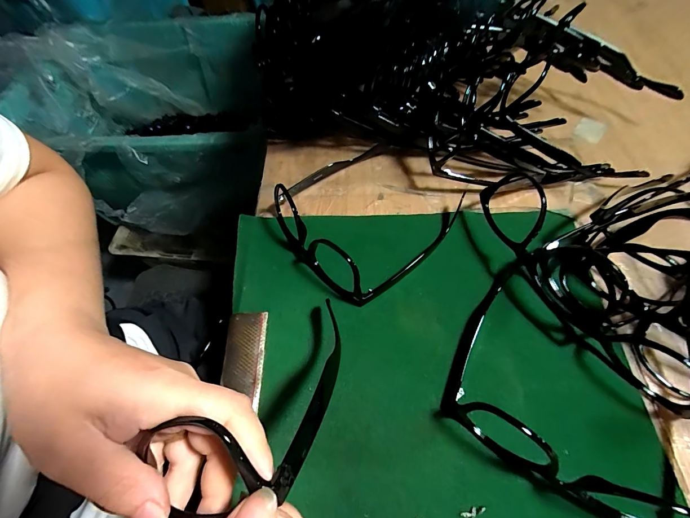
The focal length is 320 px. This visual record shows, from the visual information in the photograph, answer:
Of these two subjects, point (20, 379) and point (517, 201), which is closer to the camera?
point (20, 379)

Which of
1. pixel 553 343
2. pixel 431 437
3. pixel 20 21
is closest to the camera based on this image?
pixel 431 437

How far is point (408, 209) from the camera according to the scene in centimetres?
33.3

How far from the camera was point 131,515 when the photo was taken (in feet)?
0.45

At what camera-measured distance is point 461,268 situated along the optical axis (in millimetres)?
292

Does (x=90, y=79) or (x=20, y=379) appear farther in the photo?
(x=90, y=79)

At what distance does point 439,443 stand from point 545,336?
0.405ft

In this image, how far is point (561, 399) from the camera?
238 mm

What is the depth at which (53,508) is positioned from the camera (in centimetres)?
21.7

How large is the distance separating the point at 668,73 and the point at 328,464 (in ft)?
2.10

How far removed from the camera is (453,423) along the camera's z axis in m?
0.23

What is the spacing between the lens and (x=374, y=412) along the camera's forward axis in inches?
9.43

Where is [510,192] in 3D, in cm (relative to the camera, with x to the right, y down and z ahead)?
(17.5, -7.1, 33.4)

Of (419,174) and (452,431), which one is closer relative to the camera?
(452,431)

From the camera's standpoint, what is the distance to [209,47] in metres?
0.81

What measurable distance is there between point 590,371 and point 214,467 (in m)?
0.27

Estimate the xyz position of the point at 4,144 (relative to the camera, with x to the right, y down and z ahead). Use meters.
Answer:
(-0.236, -0.079, 0.219)

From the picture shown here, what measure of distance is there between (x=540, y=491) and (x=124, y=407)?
0.829 feet

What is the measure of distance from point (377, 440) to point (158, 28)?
102.8 centimetres

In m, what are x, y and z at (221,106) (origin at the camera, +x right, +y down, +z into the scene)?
(-0.368, -0.453, 0.940)

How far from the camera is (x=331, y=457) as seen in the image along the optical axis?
0.23 m

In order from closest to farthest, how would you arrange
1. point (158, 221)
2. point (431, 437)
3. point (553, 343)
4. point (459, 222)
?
point (431, 437)
point (553, 343)
point (459, 222)
point (158, 221)

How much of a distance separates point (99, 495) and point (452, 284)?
10.35 inches
